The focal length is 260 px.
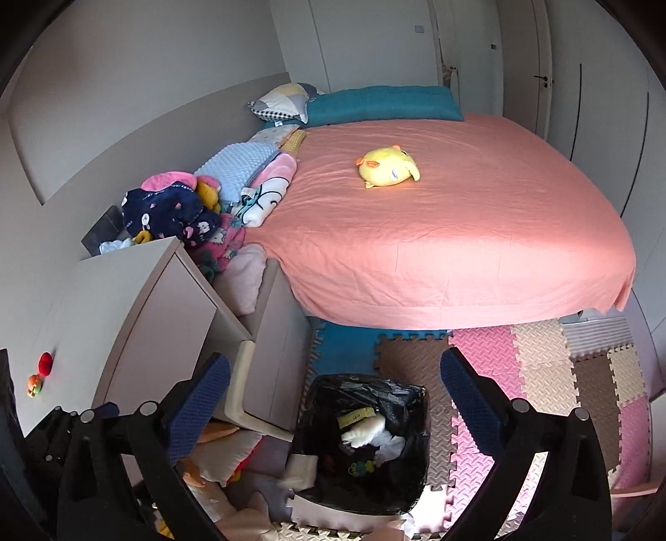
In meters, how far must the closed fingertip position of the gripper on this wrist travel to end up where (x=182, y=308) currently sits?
0.350

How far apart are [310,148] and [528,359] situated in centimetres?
142.9

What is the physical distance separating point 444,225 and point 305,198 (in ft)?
1.575

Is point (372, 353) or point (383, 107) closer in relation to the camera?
point (372, 353)

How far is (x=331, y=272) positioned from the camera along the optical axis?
0.760 metres

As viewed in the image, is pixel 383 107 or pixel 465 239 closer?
pixel 465 239

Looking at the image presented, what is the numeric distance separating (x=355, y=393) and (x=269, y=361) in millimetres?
264

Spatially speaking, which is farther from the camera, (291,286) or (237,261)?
(291,286)

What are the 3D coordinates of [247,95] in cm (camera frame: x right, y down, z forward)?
(-59.6, -127.8, 133.5)

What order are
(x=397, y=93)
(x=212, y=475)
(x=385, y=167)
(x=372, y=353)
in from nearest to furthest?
(x=212, y=475) < (x=385, y=167) < (x=372, y=353) < (x=397, y=93)

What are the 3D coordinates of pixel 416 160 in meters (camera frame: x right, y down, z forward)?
(0.340, -0.505, 0.943)

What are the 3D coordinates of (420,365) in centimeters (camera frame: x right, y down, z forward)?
(31.7, 30.9, 87.2)

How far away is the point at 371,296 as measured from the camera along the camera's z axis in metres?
0.807

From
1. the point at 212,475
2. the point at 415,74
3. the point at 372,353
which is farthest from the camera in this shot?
the point at 415,74

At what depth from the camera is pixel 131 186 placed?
2.072 feet

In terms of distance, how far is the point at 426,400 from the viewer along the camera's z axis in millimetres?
583

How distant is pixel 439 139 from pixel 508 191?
1.817 feet

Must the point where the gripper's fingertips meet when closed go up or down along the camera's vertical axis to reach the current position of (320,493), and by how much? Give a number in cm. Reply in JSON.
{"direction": "down", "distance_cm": 48.2}

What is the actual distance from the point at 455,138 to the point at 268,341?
129.1cm

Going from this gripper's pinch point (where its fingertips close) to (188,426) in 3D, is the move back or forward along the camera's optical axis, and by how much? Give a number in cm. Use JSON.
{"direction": "back", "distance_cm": 6.3}

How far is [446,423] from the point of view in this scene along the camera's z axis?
27.81 inches

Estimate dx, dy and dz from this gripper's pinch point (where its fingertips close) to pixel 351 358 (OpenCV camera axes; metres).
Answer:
(0.062, 0.262, 0.827)

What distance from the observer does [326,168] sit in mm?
1010

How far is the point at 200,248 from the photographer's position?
61.1cm

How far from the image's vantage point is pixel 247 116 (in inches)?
53.47

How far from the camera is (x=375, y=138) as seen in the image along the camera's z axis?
118.5cm

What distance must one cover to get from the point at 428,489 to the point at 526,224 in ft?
2.893
